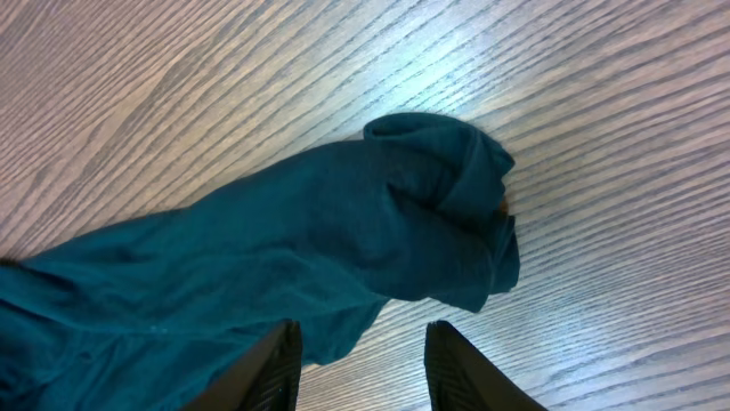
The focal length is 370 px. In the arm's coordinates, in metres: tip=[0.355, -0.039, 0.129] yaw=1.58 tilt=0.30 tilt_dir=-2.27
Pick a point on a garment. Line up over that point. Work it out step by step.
Garment: at (445, 217)
Spot straight below the gripper: (412, 218)
Error right in the image ≈ 0.018 m
Error up in the image ≈ 0.000 m
Image right, in the arm's axes = (cos(yaw), sin(yaw)) = (cos(1.58), sin(1.58)) = (-0.009, 1.000)
Image up, in the arm's axes = (-sin(yaw), cos(yaw)) = (-1.000, -0.009)
Move = error right × image right + error up × image up = 0.018 × (-0.009, 1.000) + 0.000 × (-1.000, -0.009) = (0.000, 0.018) m
New position = tip + move = (0.355, -0.039) + (0.000, 0.018) = (0.355, -0.021) m
Distance to move = √(0.000² + 0.018²) = 0.018 m
Lined up already (within 0.02 m)? 0.018 < 0.02, so yes
